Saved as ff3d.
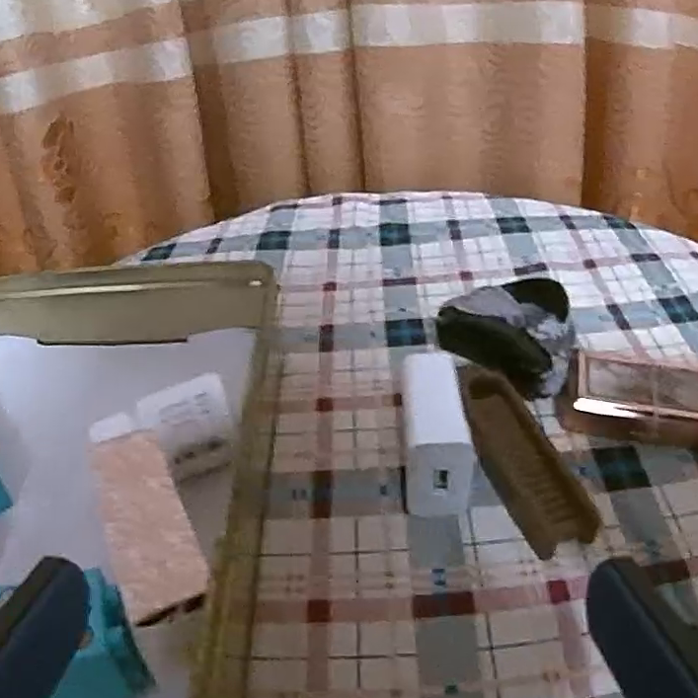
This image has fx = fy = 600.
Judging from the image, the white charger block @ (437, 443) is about 6 cm long.
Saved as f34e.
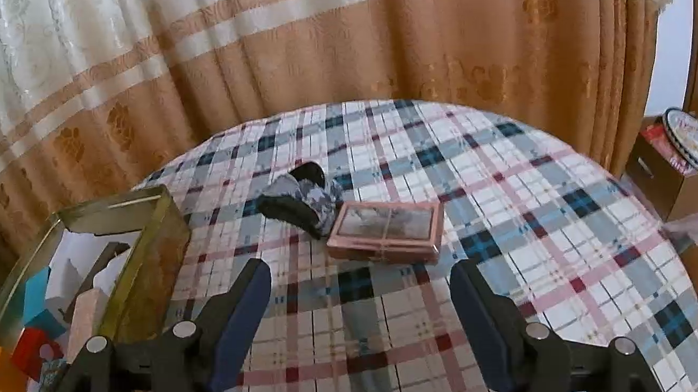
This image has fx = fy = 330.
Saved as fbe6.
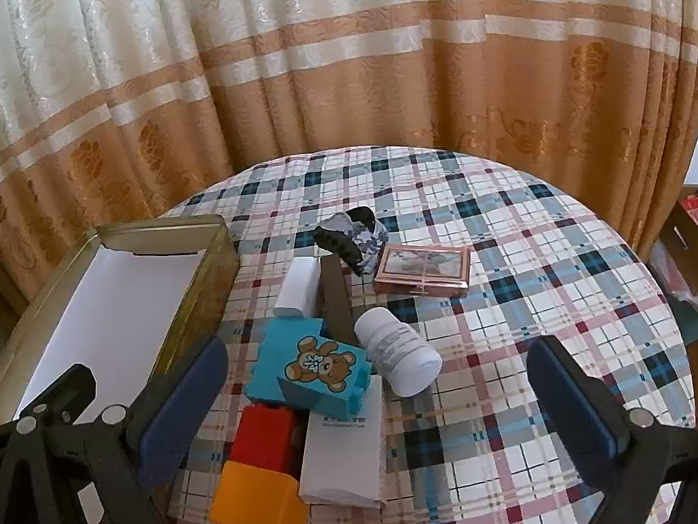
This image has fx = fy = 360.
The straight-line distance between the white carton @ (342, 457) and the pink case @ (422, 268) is 16 cm.
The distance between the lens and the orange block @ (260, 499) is 13 cm.
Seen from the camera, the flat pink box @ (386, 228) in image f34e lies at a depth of 21 cm.
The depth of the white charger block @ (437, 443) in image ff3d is 20 cm.
